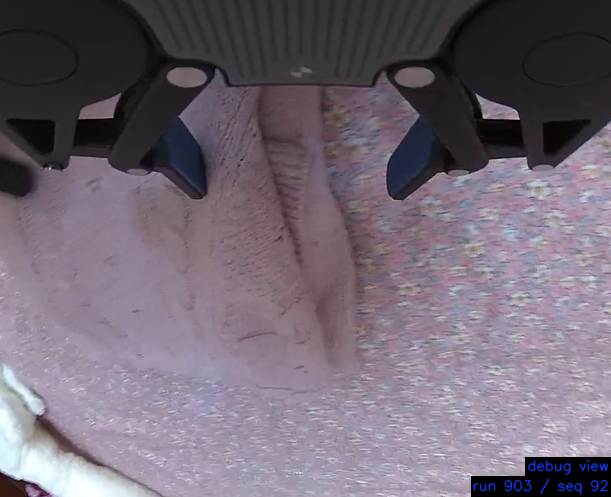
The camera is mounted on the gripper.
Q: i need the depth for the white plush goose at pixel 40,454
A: About 0.467 m
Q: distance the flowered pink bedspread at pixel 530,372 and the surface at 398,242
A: About 0.149 m
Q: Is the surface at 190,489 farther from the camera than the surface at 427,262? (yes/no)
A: Yes
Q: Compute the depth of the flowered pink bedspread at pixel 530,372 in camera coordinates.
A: About 0.239 m
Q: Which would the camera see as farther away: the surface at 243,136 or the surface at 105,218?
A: The surface at 105,218
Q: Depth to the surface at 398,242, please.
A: About 0.214 m
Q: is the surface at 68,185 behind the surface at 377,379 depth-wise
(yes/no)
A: No
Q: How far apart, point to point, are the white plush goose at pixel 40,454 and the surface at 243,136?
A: About 0.658 m
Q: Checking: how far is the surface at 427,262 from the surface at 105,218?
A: About 0.182 m
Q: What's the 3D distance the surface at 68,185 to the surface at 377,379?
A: About 0.245 m
